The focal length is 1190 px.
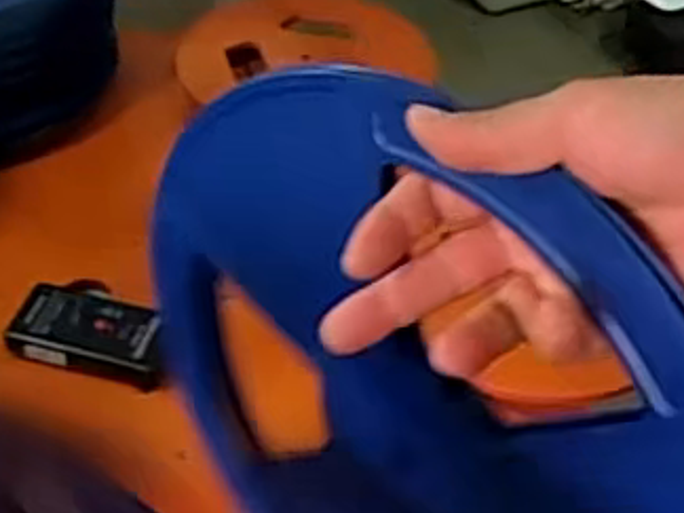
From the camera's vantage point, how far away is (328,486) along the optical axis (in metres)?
0.526

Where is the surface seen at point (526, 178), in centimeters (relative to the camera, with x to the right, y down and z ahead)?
(5.8, -2.5, 37.4)

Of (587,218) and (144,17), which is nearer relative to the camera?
(587,218)

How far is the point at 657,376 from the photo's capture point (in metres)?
0.379

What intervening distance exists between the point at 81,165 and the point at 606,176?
0.884 meters

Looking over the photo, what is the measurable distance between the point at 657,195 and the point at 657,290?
2.9cm

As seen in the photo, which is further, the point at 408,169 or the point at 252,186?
the point at 252,186

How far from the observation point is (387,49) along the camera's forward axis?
1287 millimetres

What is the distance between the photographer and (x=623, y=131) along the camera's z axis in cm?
35.8

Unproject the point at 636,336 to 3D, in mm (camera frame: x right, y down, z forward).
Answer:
(93, 25, 379)

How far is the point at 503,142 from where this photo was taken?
1.200ft

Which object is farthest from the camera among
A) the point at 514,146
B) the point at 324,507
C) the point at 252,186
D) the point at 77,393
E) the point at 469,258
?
the point at 77,393

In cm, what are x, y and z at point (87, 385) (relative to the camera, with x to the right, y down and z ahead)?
(-19.9, 10.1, 93.5)

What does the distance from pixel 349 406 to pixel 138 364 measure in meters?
0.453

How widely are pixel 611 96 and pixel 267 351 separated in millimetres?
216

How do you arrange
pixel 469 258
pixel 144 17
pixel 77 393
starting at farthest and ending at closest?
1. pixel 144 17
2. pixel 77 393
3. pixel 469 258

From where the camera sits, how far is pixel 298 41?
1.222 meters

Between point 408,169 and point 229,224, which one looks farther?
point 229,224

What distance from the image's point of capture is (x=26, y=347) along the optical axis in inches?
36.61

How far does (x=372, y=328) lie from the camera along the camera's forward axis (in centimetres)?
41.0

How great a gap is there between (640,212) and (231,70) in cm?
85.9

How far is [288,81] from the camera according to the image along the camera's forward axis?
0.444 metres

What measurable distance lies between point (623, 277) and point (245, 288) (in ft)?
0.625
